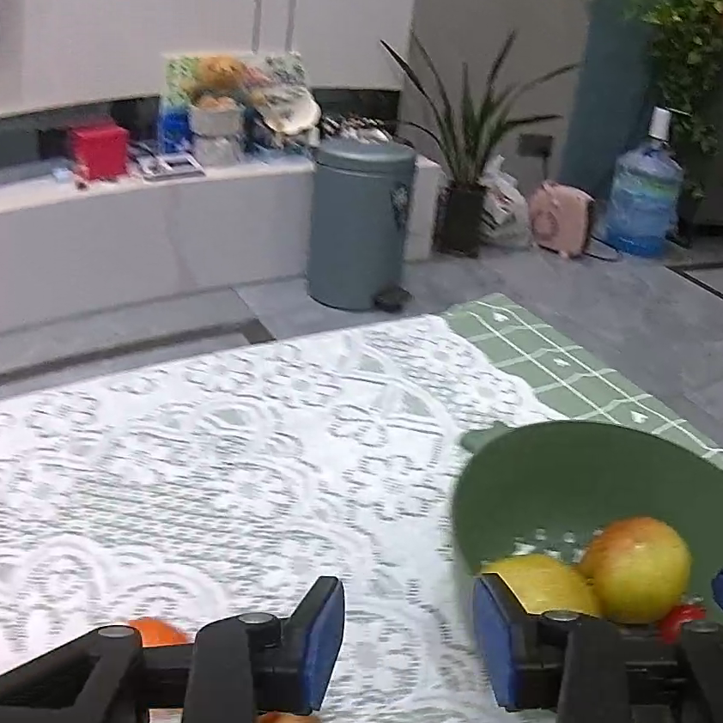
Benchmarked against the green bowl at (544, 486), is the grey bin at (363, 184) farther or closer from the viewer's standpoint?
[A] farther [B] closer
A
Which way along the image's horizontal axis does the grey bin at (363, 184) need to go to meet the green bowl at (544, 486)? Select left or right.
[A] right [B] left
A
Does the grey bin at (363, 184) measure wider than 37 centimetres?
[A] No [B] Yes
A
In the image, should the grey bin at (363, 184) move up or down to reach the green bowl at (544, 486)?
[A] up [B] down
B
